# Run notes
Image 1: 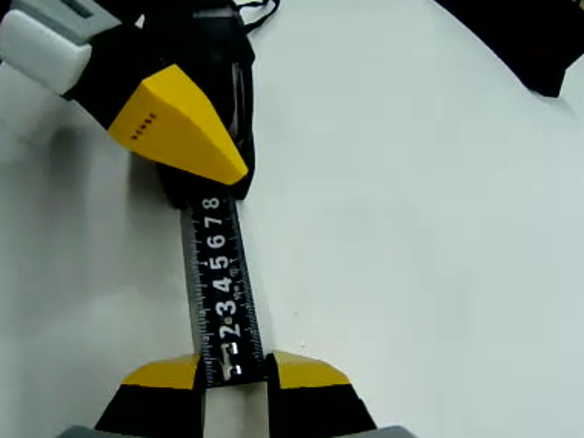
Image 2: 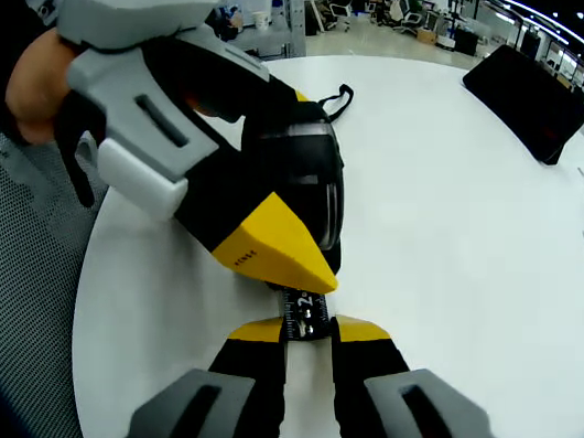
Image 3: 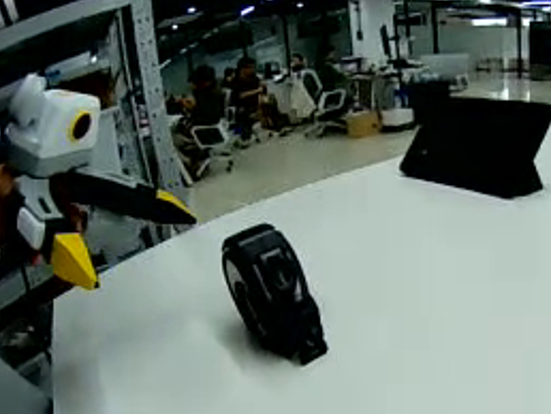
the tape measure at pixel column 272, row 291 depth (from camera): 317 mm.
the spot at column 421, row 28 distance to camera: 5911 mm.
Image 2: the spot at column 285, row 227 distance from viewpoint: 79 mm.
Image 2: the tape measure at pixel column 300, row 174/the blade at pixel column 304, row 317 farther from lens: The blade.
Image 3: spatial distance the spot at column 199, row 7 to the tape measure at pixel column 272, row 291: 7100 mm.
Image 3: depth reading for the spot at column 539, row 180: 540 mm.
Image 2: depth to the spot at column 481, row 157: 188 mm.
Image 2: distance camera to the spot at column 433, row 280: 130 mm.
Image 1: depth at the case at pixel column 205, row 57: 102 mm.
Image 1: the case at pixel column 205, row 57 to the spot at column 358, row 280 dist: 115 mm.
